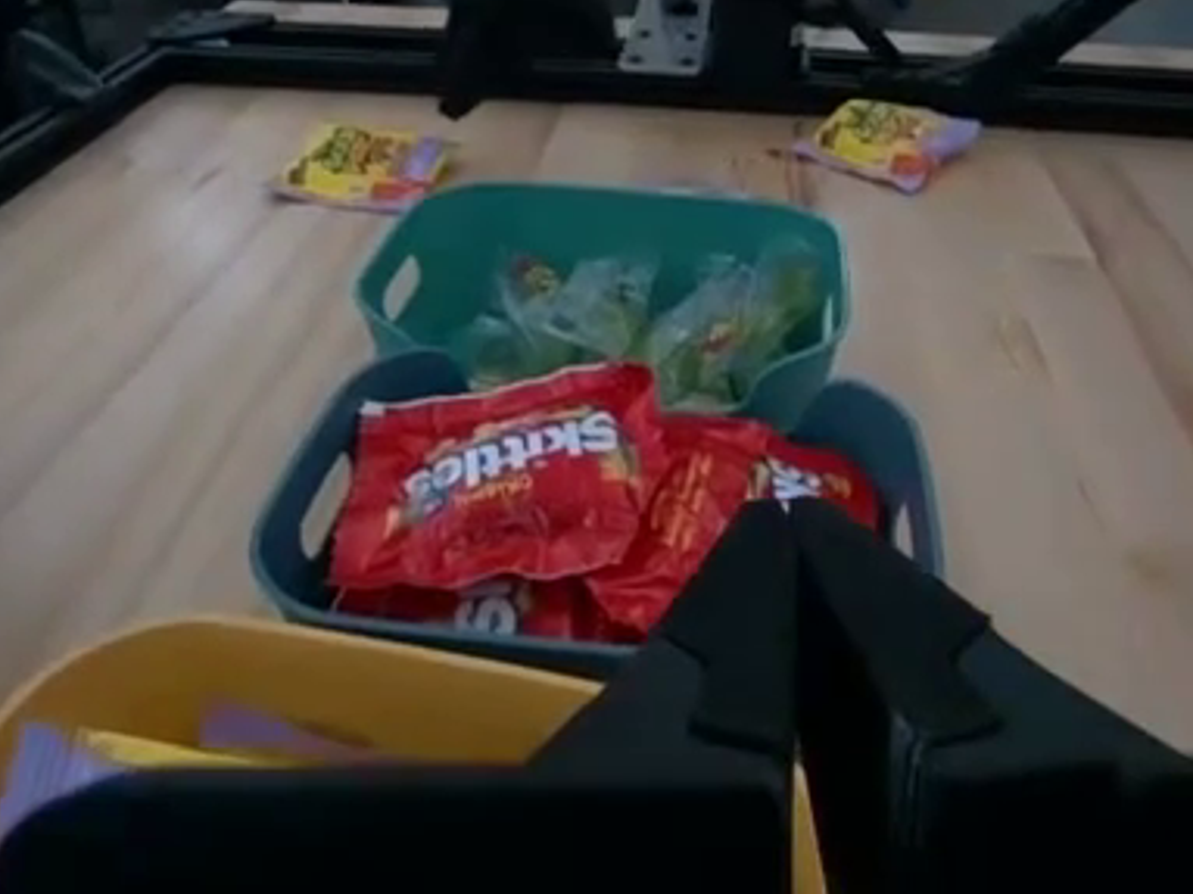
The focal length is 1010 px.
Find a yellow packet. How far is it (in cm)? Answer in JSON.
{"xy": [365, 169], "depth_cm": 50.9}
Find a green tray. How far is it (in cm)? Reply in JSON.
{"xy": [475, 222], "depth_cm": 37.4}
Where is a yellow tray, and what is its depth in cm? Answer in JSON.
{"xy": [434, 705], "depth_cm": 19.9}
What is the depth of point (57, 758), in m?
0.176
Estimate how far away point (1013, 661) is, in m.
0.069
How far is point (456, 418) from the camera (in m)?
0.271
